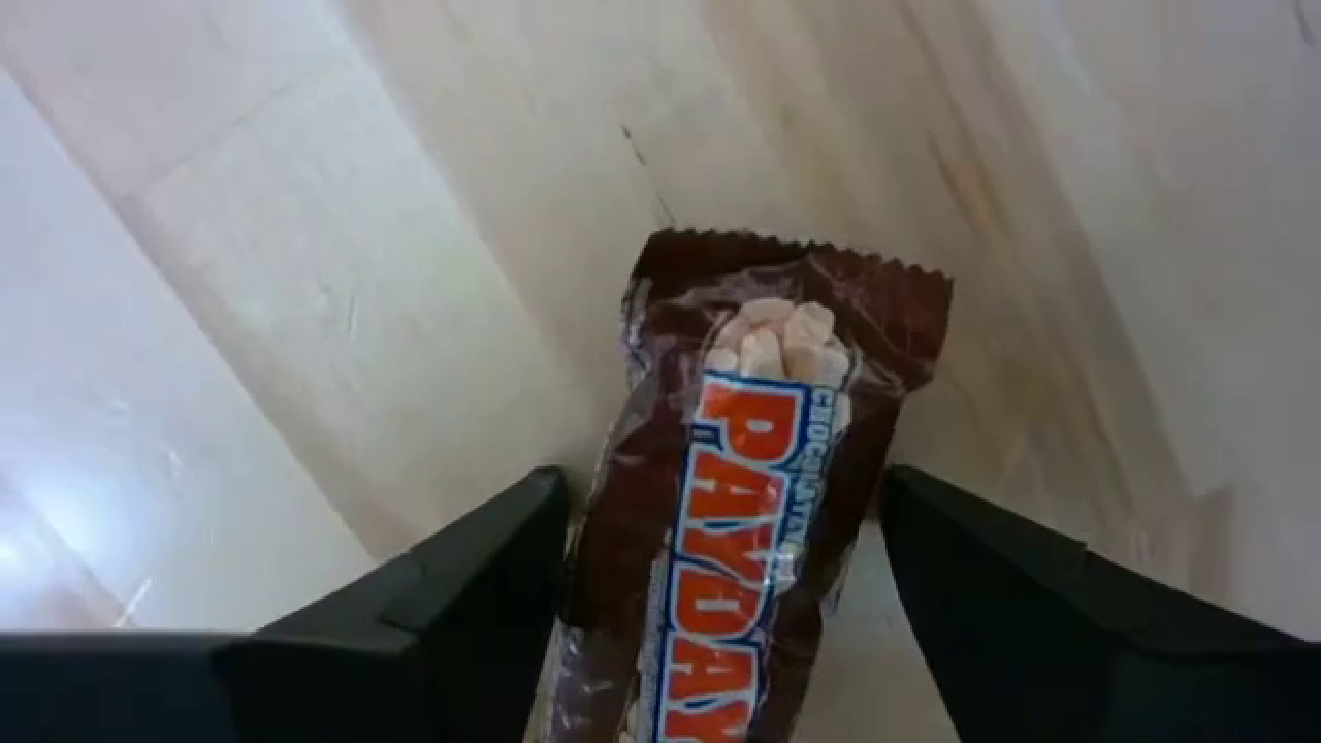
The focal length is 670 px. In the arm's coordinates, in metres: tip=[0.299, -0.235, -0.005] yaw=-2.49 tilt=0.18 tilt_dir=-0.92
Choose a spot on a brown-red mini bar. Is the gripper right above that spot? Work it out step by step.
Brown-red mini bar: at (748, 514)
Spot straight below the gripper: (728, 494)
Error right in the image ≈ 0.000 m
Error up in the image ≈ 0.007 m (measured parallel to the ground, though from here the point appears below the landing spot)
Image right, in the arm's axes = (cos(yaw), sin(yaw)) = (cos(-2.49), sin(-2.49)) = (-0.795, -0.606)
Image up, in the arm's axes = (-sin(yaw), cos(yaw)) = (0.606, -0.795)
Move = error right * image right + error up * image up = 0.000 * (-0.795, -0.606) + 0.007 * (0.606, -0.795) = (0.004, -0.006) m
Target = tip + move = (0.299, -0.235) + (0.004, -0.006) = (0.303, -0.241) m
Distance to move = sqrt(0.004^2 + (-0.006)^2) = 0.007 m
Lined up (within 0.02 m)? 0.007 < 0.02, so yes
